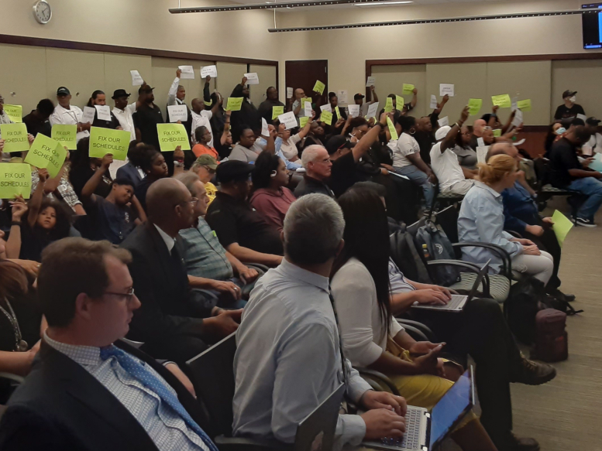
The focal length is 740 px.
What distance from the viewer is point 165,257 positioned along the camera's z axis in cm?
297

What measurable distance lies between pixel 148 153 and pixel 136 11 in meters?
6.49

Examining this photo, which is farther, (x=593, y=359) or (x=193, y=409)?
(x=593, y=359)

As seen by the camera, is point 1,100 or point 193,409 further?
point 1,100

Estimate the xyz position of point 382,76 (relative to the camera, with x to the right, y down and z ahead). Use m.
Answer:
(1.69, -3.09, 15.39)

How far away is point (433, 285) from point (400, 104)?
323 inches

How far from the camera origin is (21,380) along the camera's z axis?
2.23 m

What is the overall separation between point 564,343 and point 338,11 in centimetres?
1207

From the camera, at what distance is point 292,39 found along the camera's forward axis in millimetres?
15531

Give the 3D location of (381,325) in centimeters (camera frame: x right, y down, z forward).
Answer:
(29, 36, 264)

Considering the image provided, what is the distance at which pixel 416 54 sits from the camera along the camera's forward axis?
15.0m

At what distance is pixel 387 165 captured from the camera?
337 inches

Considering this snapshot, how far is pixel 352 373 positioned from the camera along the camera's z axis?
2.34 metres

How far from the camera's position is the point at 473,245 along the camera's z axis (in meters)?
4.43

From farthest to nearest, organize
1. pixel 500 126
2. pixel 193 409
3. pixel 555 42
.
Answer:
pixel 555 42, pixel 500 126, pixel 193 409

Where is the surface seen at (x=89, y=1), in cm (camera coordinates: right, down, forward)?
(-281, -298, 966)

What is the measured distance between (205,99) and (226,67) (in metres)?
1.22

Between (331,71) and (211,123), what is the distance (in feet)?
16.4

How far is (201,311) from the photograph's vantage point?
317 cm

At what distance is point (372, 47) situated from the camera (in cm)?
1530

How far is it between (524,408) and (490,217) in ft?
4.16

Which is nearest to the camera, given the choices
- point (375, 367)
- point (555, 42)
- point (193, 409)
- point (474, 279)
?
point (193, 409)

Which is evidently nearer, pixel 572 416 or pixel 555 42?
pixel 572 416
